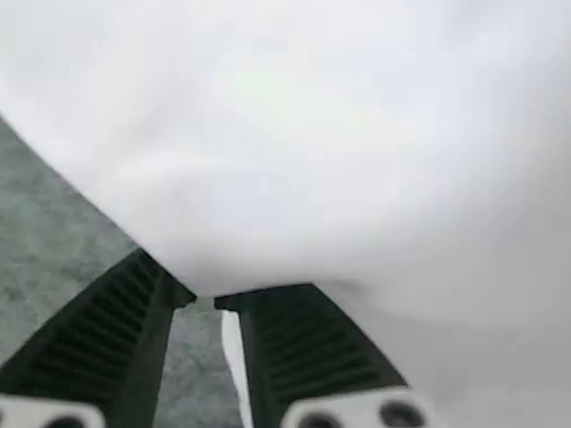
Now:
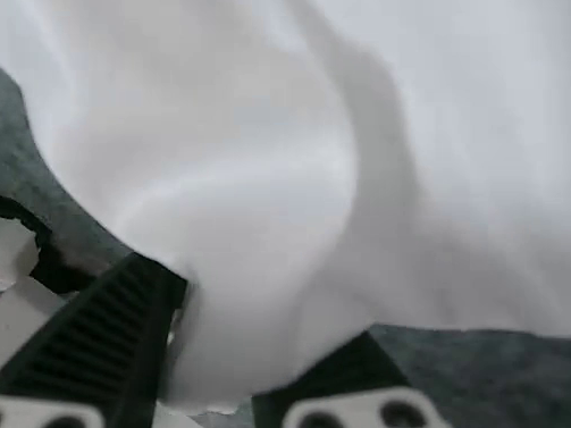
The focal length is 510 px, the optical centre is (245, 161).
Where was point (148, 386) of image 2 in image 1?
on the gripper
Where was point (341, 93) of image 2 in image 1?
hidden
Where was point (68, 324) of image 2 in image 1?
on the gripper
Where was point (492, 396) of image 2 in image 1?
out of view
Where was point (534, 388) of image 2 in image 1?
out of view
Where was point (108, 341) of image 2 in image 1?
on the gripper
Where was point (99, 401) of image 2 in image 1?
on the gripper
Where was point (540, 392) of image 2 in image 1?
out of view
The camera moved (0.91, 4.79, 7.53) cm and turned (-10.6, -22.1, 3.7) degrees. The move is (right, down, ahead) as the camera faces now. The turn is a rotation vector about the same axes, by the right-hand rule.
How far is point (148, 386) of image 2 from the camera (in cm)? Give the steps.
Match in image 1: it moves with the camera, so can't triangulate
Estimated depth ≈ 9.2 cm
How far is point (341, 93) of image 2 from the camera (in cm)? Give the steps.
Match in image 1: hidden, so can't triangulate
Estimated depth ≈ 9.8 cm
